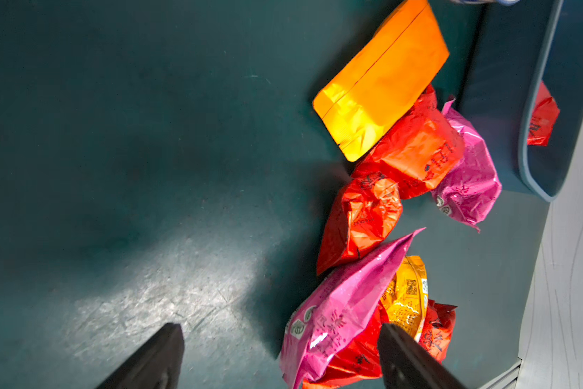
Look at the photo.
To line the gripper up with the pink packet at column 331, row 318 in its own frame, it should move 3.0 cm to the right and 3.6 cm down.
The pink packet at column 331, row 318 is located 6.2 cm from the end effector's fingertips.
